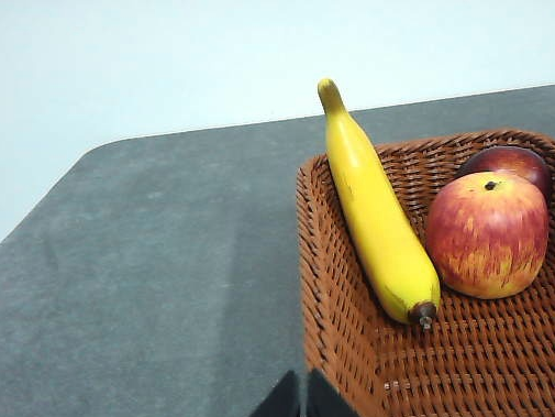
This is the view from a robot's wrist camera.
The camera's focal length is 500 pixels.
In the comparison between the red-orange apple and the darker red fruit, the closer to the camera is the red-orange apple.
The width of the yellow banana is 3.8 cm.
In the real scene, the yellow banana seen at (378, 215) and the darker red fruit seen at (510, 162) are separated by 9.3 cm, point to point.
